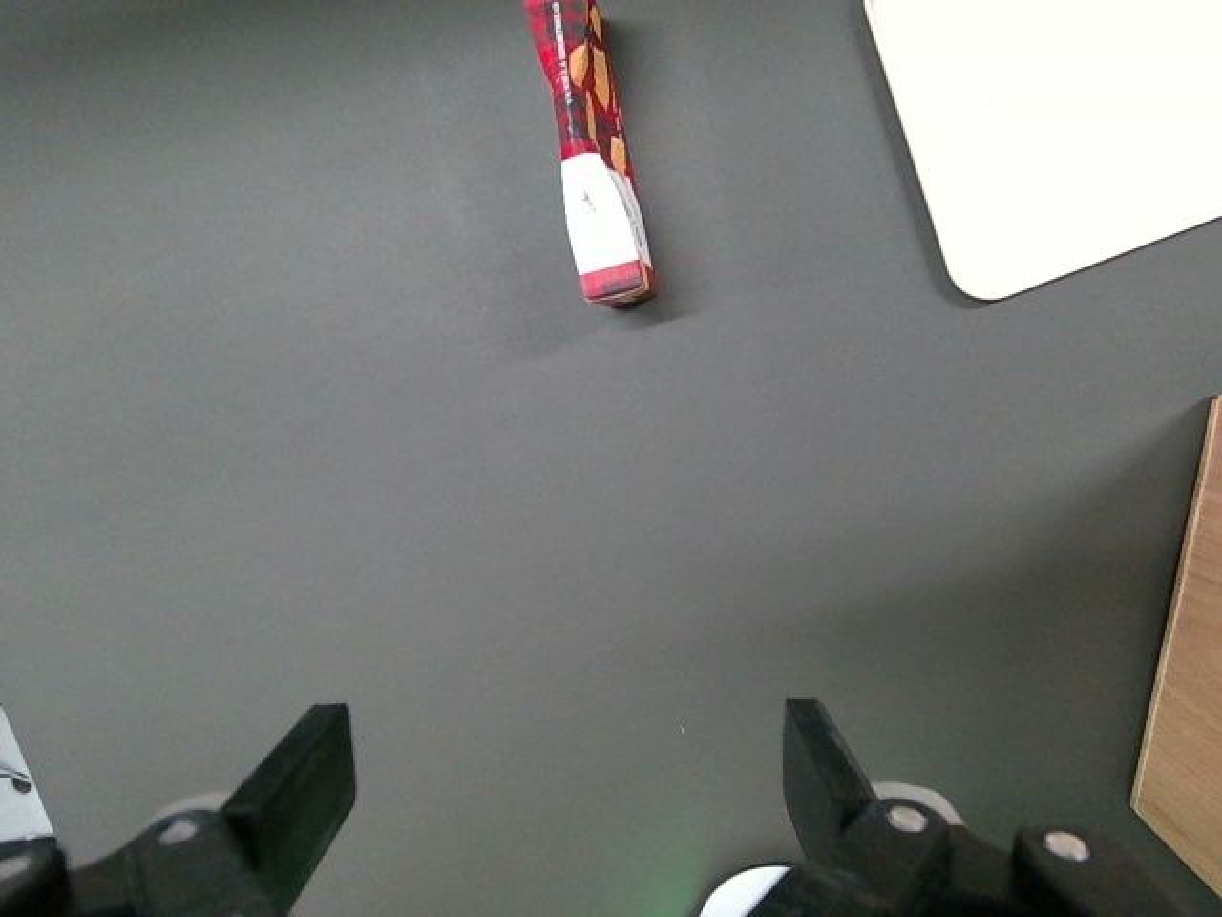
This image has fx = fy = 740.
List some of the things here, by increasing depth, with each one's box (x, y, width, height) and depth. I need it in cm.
1. red snack package: [523, 0, 132, 309]; 48.5 cm
2. white board: [865, 0, 357, 300]; 54.6 cm

